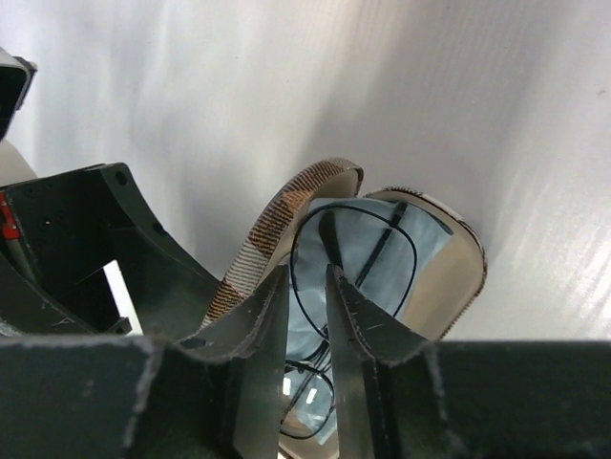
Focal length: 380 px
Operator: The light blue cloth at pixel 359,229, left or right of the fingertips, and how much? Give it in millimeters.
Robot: Right by 22 millimetres.
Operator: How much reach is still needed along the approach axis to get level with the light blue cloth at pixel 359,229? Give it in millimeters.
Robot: 18 millimetres.
